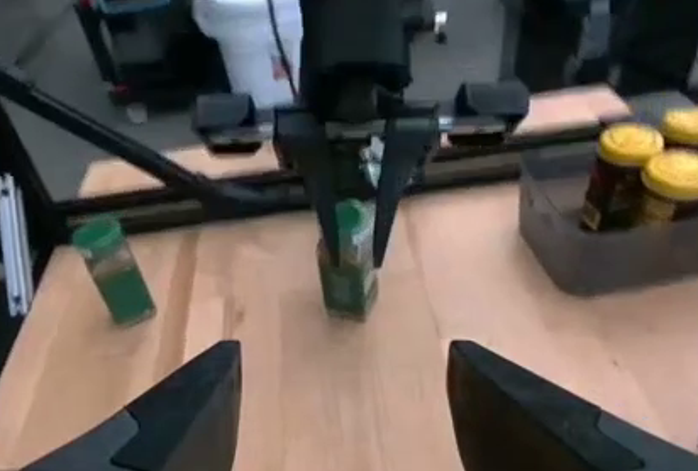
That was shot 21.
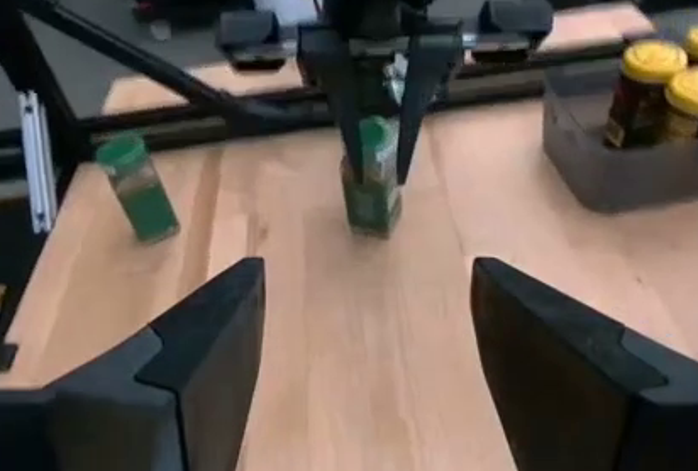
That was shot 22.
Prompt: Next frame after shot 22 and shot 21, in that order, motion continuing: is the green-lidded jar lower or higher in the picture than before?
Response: lower

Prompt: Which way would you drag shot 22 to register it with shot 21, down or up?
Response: down

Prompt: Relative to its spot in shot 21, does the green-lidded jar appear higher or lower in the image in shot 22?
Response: higher

